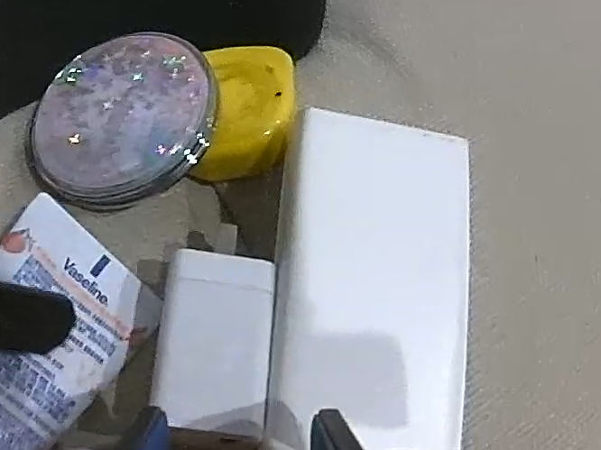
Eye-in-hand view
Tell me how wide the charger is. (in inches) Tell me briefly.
I'd estimate 1.3 inches.
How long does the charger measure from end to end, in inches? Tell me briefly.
It comes to about 2.1 inches.
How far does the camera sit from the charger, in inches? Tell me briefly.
Roughly 7.6 inches.
